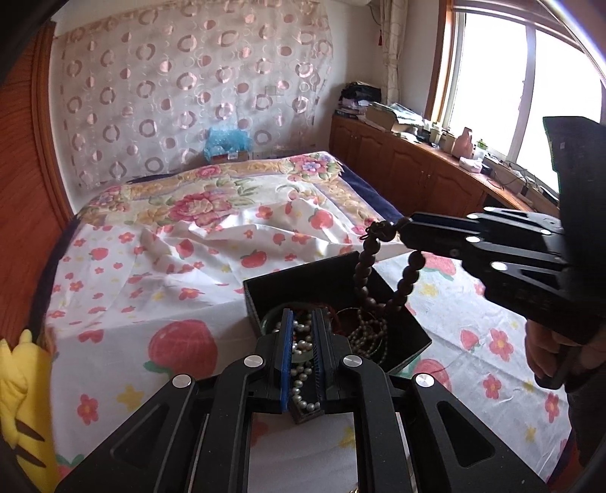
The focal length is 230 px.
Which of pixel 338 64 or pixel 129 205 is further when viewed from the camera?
pixel 338 64

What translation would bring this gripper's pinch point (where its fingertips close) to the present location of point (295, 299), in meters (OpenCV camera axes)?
(-0.008, 0.009, 0.111)

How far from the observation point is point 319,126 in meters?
1.893

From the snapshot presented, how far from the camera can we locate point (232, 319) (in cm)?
23.5

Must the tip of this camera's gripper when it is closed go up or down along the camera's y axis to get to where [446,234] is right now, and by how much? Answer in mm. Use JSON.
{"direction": "up", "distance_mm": 48}

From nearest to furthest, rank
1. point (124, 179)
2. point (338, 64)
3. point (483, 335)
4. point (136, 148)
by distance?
point (483, 335)
point (136, 148)
point (124, 179)
point (338, 64)

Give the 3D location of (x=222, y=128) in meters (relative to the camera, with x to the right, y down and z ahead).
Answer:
(-0.651, -1.041, 1.595)

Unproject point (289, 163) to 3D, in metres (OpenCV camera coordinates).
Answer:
(-0.077, -0.533, 1.238)

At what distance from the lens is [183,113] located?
134.5cm

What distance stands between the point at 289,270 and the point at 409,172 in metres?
1.479

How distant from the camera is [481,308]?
0.886 ft

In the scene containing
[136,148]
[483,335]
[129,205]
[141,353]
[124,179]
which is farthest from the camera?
[124,179]

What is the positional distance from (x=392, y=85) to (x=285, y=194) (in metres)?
1.526

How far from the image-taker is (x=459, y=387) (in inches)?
7.30

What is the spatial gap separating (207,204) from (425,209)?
127.6 cm

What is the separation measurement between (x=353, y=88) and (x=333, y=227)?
5.501 feet

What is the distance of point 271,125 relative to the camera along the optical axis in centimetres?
171.8

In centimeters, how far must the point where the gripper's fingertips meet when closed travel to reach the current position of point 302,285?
10.3

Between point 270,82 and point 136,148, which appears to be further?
point 270,82

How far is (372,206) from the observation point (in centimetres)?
100.9

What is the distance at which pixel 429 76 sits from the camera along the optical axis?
4.018 feet

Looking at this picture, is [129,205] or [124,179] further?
[124,179]

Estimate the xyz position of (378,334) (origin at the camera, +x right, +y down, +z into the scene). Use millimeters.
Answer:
(76, 78, 218)

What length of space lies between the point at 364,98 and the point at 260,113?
0.897m

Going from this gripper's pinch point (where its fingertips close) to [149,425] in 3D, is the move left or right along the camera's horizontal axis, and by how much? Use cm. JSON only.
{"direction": "left", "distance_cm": 4.4}

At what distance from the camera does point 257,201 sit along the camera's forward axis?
0.939 meters

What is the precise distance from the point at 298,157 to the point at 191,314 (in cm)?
124.0
